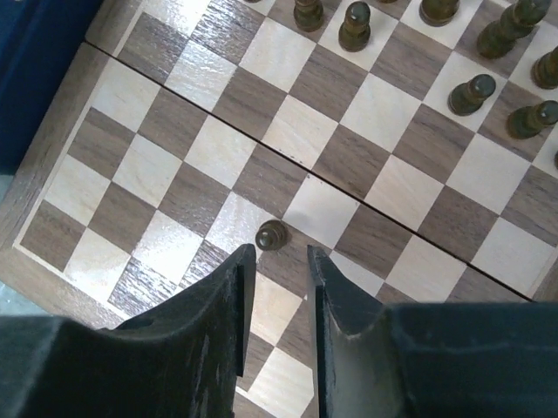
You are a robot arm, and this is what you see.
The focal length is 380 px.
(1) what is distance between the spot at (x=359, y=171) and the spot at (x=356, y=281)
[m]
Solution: Approximately 0.056 m
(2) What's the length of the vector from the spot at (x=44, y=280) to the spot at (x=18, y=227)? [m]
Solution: Approximately 0.034 m
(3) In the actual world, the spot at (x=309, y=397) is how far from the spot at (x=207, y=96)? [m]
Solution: Approximately 0.168 m
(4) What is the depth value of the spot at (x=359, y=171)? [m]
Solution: Approximately 0.191 m
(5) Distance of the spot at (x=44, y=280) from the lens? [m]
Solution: Approximately 0.219 m
